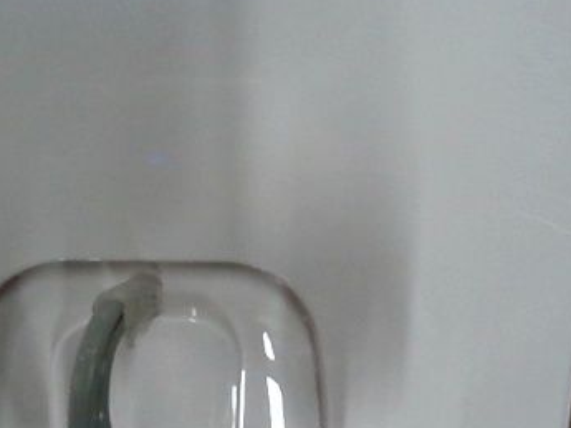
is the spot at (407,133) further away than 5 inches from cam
Yes.
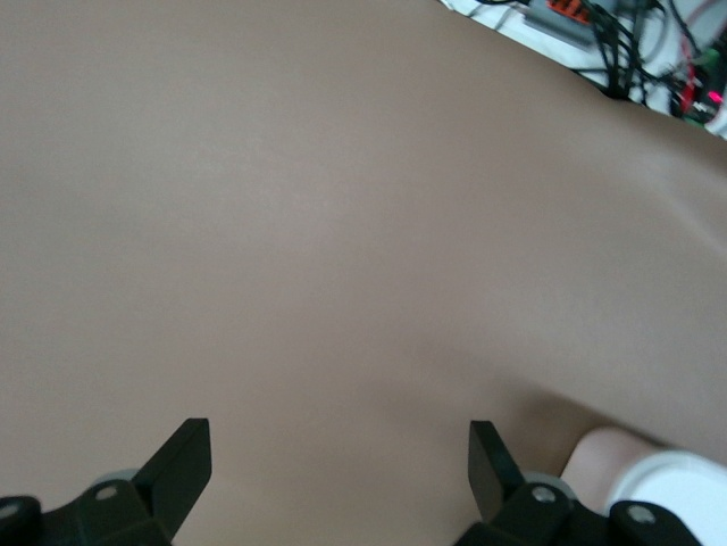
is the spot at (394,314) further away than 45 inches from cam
No.
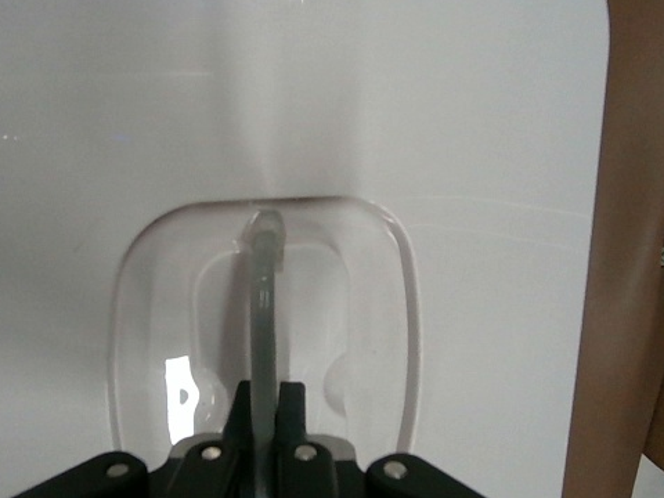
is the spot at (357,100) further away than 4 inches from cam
Yes.
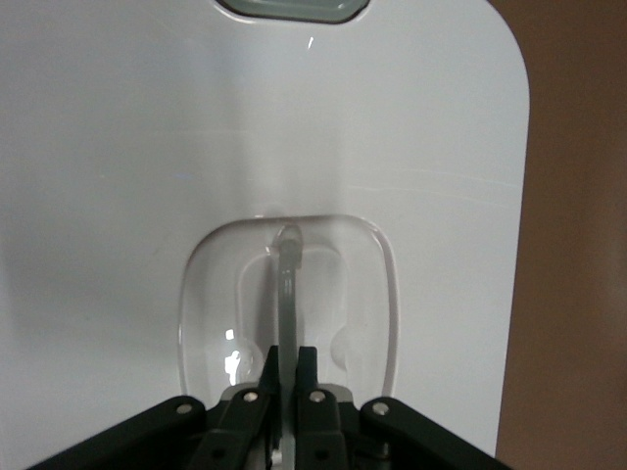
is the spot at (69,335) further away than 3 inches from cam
Yes.
